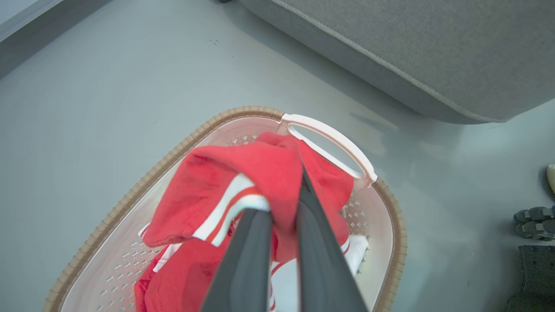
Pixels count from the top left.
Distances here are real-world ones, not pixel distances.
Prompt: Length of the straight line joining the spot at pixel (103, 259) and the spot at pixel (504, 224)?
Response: 24.0 inches

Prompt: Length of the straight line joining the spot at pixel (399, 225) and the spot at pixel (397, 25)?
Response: 9.5 inches

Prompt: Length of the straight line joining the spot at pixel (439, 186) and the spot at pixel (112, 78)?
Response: 25.3 inches

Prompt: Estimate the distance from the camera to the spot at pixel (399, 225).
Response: 7.9 inches

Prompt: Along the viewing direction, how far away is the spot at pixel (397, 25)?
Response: 10.4 inches

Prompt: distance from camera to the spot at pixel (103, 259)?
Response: 7.3 inches

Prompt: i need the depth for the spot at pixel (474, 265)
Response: 13.4 inches

